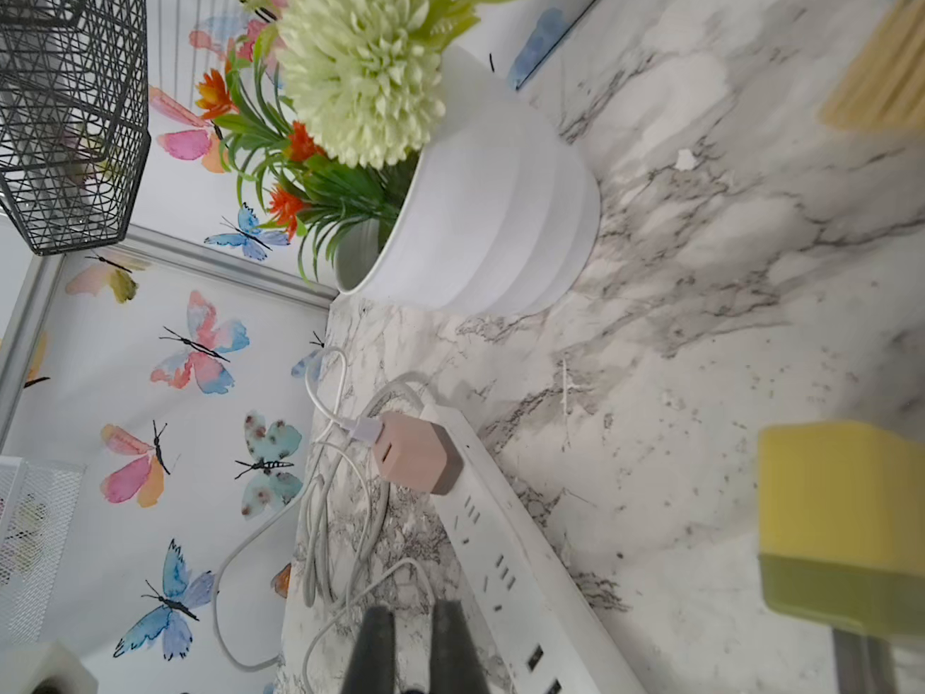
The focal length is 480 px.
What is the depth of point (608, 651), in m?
0.19
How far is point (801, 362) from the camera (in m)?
0.16
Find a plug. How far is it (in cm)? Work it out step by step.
Location: (417, 458)
Endpoints: (375, 442), (462, 467)
Apparent span = √((462 - 375)² + (467 - 442)²) = 91 px
True span ≈ 5.3 cm
Distance = focal length · true span / apparent span = 480 · 5.3 / 91 = 28.0 cm
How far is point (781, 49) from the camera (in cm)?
19.0
